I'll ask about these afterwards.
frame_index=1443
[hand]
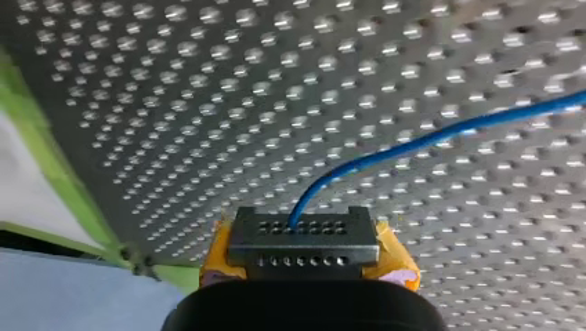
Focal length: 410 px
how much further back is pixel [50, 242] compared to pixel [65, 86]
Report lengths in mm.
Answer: Just about 234 millimetres.
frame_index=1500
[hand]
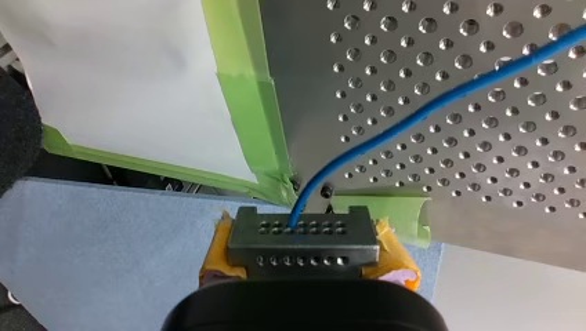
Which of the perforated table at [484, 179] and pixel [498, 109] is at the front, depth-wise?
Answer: Pixel [498, 109] sits closer.
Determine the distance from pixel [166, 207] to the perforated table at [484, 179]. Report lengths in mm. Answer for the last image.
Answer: Close to 315 millimetres.
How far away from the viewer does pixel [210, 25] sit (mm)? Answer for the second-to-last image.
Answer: Around 213 millimetres.
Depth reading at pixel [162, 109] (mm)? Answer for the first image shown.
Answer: About 271 millimetres from the camera.
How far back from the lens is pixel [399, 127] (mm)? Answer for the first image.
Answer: 220 millimetres or so.
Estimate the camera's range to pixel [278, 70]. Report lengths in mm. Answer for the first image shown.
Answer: It's roughly 219 millimetres from the lens.
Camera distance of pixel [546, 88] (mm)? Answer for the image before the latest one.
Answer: The camera is 181 millimetres from pixel [546, 88].
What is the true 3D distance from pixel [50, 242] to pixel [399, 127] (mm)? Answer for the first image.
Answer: Around 480 millimetres.
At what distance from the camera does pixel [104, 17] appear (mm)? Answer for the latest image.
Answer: Pixel [104, 17] sits about 306 millimetres away.
